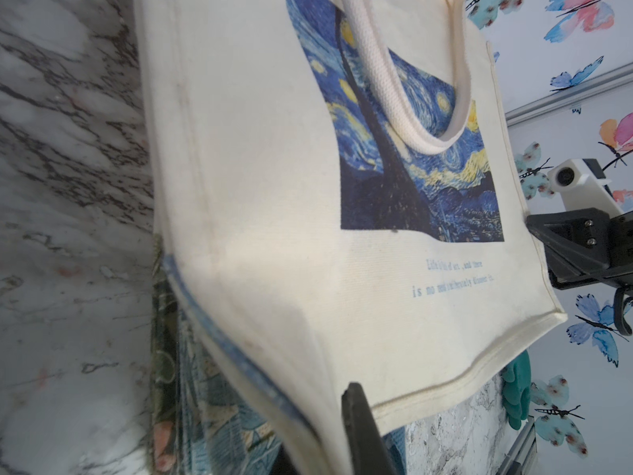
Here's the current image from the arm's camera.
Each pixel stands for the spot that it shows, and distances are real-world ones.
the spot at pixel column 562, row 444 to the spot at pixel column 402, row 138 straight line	84 cm
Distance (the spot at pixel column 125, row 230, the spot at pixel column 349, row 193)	10 cm
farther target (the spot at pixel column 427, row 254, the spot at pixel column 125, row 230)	The spot at pixel column 427, row 254
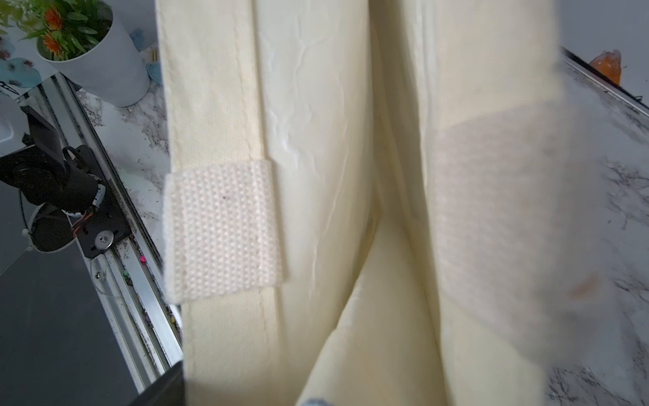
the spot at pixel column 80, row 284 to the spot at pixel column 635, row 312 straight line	76 cm
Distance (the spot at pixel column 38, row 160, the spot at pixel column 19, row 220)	22 cm
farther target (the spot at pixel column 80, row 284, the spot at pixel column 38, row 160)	The spot at pixel column 80, row 284
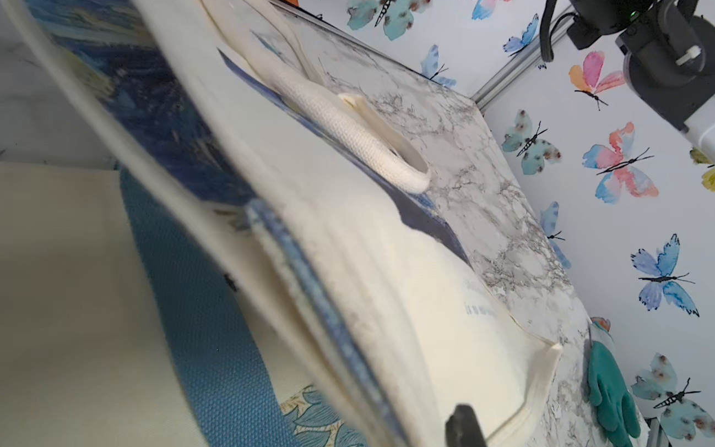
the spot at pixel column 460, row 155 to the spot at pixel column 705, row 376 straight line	58 cm
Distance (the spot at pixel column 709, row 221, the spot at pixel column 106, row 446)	81 cm
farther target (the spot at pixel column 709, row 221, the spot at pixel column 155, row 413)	The spot at pixel column 709, row 221
